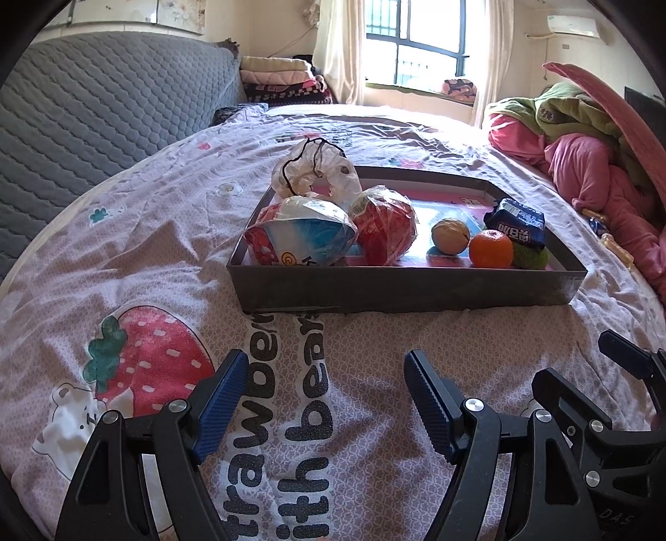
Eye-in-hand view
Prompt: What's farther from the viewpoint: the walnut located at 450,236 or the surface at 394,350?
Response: The walnut located at 450,236

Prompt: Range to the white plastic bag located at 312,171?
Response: Approximately 232 millimeters

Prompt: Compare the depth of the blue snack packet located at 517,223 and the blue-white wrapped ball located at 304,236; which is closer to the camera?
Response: The blue-white wrapped ball

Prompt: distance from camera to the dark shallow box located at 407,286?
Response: Approximately 152 millimeters

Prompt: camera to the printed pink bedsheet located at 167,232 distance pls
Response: Approximately 226 millimeters

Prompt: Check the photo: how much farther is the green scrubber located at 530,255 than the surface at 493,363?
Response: Approximately 47 millimeters

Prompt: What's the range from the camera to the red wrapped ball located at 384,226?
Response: Approximately 163 millimeters

